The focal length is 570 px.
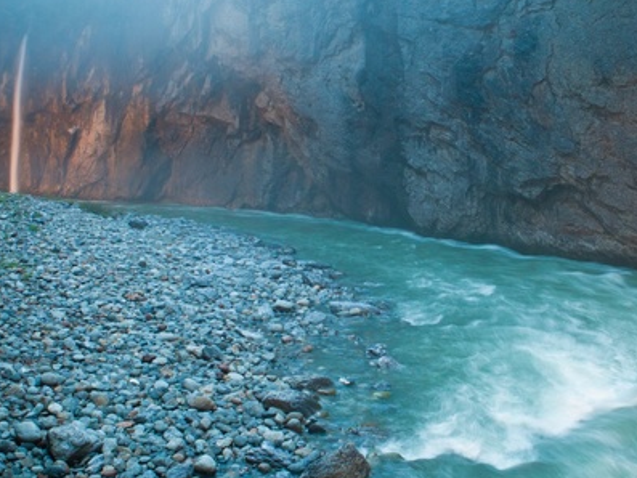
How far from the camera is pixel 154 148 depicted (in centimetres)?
2739

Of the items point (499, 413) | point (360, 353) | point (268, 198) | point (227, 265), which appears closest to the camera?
point (499, 413)

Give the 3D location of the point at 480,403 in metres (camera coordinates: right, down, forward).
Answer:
(2.04, 2.06, 7.06)

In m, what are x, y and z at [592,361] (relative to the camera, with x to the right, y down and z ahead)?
(4.10, 1.84, 8.18)

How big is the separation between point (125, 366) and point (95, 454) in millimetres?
1851

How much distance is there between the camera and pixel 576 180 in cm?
1346

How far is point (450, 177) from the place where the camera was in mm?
16674

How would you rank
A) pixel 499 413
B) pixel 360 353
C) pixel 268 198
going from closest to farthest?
pixel 499 413 → pixel 360 353 → pixel 268 198

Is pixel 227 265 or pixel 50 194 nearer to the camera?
pixel 227 265

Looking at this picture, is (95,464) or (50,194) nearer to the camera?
(95,464)

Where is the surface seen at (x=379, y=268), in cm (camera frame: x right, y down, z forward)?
(153, 72, 1401)

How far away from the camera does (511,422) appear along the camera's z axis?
6640mm

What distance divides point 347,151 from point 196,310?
1141cm

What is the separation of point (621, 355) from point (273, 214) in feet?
54.9

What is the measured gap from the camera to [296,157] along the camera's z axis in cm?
2254

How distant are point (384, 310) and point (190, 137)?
1821 centimetres

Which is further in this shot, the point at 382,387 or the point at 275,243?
the point at 275,243

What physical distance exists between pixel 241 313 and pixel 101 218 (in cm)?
1003

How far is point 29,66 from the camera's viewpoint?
29745 mm

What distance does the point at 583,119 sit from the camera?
12.9m

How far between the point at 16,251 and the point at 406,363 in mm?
7903

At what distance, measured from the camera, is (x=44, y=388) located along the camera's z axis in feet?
20.7

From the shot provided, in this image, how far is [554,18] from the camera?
13.2 meters
